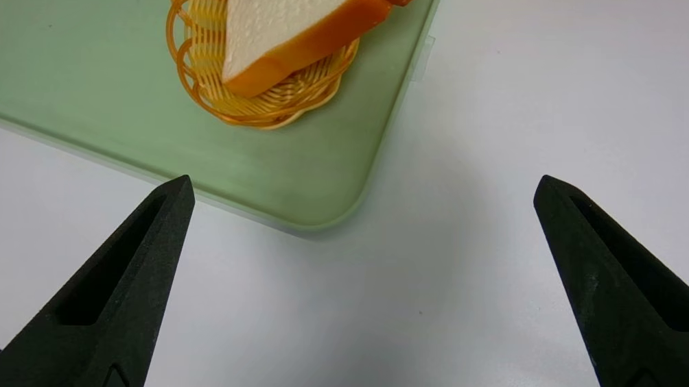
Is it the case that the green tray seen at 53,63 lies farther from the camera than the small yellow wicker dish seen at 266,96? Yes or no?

Yes.

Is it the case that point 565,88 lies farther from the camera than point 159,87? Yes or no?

No.

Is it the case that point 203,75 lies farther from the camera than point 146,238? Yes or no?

Yes.

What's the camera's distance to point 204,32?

Estimated at 0.265 meters.

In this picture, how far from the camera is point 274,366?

The camera is 0.246 meters from point 274,366.

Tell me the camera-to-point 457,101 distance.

Close to 0.266 meters.

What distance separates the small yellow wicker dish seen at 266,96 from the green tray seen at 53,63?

About 0.199 meters, straight-line.

